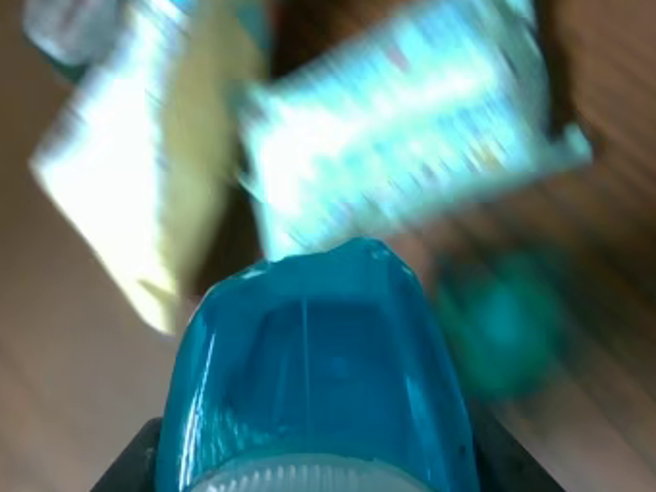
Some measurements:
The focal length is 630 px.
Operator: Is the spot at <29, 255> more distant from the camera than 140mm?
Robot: yep
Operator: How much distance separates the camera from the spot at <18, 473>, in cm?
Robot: roughly 32.1cm
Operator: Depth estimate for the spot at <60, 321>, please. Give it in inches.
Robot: roughly 12.7in
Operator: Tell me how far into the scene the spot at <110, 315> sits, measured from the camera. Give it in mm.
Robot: roughly 305mm
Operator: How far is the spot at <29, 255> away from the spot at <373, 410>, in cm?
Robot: roughly 32.1cm
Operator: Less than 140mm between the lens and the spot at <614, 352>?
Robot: nope
